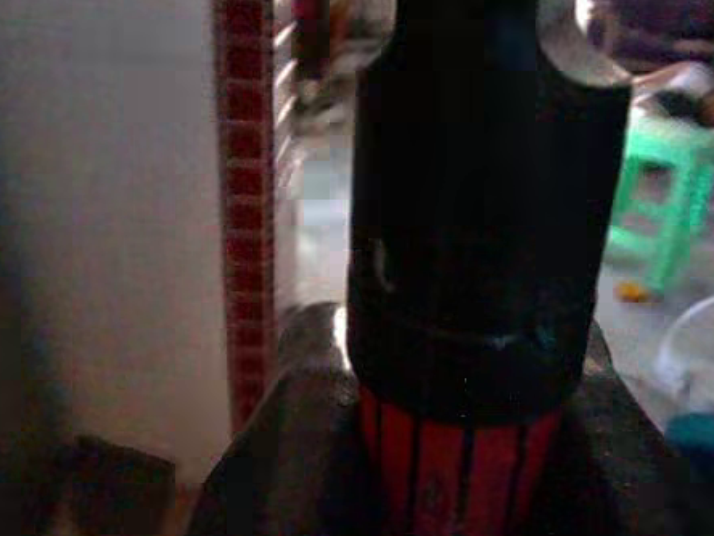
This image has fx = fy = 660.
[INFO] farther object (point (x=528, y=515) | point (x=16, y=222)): point (x=16, y=222)
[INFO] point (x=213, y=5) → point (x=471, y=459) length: 710 millimeters
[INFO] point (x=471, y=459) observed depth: 62 millimeters
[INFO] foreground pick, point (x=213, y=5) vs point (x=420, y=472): point (x=420, y=472)
